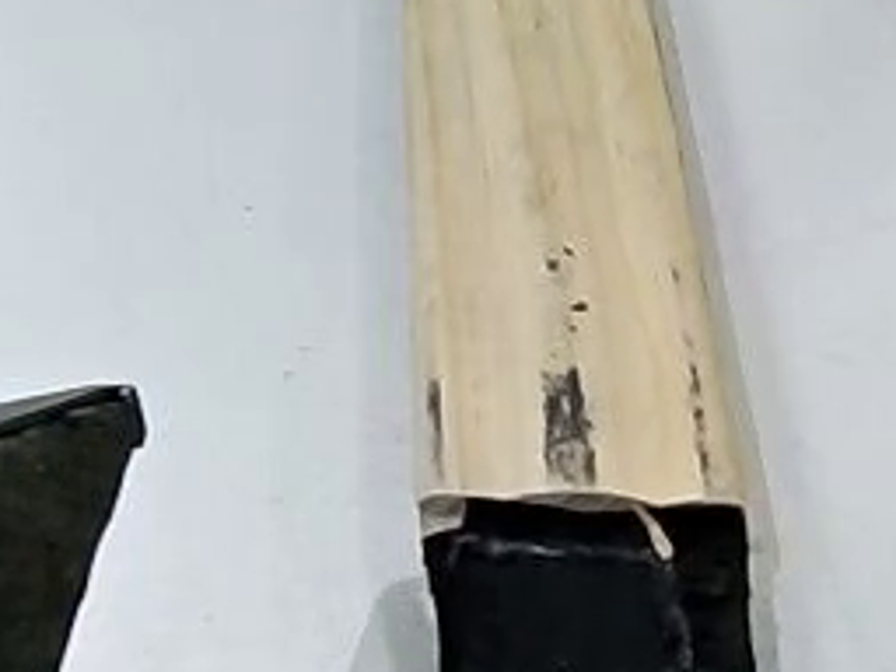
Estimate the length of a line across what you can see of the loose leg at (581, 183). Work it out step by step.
True size ~ 3.5 cm
Endpoints: (411, 191), (695, 179)
Apparent size = sqrt((695 - 411)**2 + (191 - 179)**2) = 284 px
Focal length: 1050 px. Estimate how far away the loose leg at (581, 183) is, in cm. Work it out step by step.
Depth = focal length * true size / apparent size = 1050 * 3.5 / 284 = 12.9 cm
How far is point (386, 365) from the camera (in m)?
0.15
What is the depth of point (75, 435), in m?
0.09
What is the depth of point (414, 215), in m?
0.13
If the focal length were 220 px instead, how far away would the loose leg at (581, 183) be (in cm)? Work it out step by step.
Depth = focal length * true size / apparent size = 220 * 3.5 / 284 = 2.7 cm
